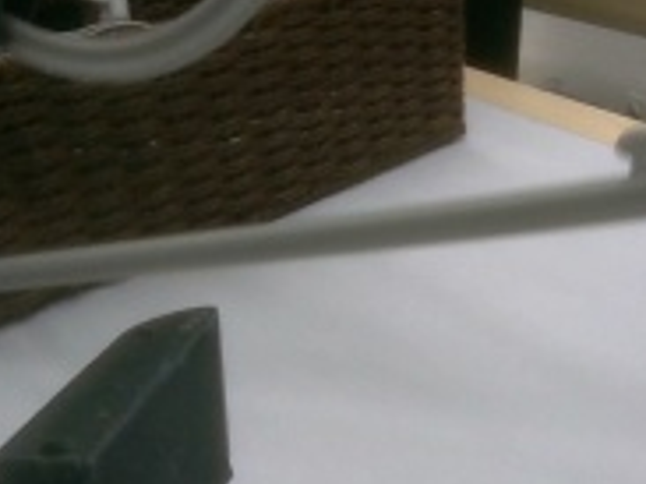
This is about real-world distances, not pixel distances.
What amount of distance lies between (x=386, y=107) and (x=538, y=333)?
7.81 inches

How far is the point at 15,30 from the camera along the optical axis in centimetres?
22.2

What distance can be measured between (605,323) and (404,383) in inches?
4.04

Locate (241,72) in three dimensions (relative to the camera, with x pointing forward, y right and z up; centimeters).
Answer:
(42.0, -4.1, 8.8)

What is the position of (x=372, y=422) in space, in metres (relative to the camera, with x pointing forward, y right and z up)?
(0.308, 0.021, -0.073)

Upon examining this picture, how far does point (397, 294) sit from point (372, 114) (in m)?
0.145

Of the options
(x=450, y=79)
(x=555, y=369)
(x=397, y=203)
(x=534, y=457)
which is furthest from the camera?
(x=450, y=79)

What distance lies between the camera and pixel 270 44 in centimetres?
42.6

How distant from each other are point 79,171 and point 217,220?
0.080 metres

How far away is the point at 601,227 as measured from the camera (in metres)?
0.421

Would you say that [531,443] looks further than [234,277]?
No

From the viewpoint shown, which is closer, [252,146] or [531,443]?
[531,443]

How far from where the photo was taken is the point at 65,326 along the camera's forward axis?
38.8 cm

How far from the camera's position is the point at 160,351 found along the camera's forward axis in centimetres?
8.5

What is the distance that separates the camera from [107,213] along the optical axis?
40.1 cm

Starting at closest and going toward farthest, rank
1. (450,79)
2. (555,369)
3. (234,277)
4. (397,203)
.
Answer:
(555,369)
(234,277)
(397,203)
(450,79)

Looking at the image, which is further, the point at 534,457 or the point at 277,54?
the point at 277,54

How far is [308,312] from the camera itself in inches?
14.92

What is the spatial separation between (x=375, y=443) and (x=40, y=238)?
0.636 ft

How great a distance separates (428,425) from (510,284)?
10.9 centimetres

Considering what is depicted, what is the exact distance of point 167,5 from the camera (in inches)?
25.93

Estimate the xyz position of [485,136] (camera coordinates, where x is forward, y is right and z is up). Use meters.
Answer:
(0.546, 0.117, 0.076)

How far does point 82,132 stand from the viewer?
38.1 centimetres
